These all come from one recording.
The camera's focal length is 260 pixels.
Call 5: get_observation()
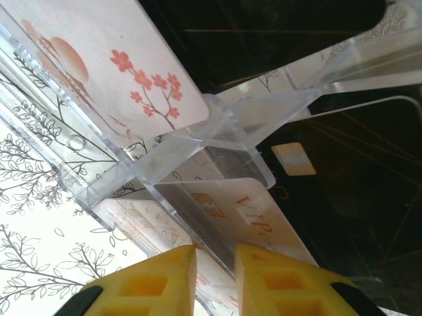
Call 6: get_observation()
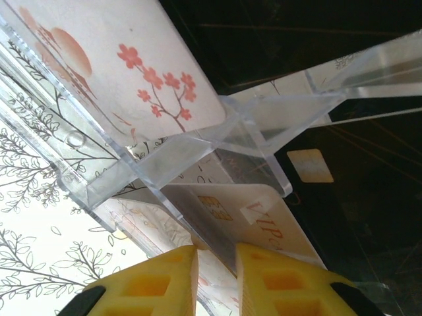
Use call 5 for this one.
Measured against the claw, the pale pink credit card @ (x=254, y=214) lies right.
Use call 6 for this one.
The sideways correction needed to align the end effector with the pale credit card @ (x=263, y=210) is 0.5in right.
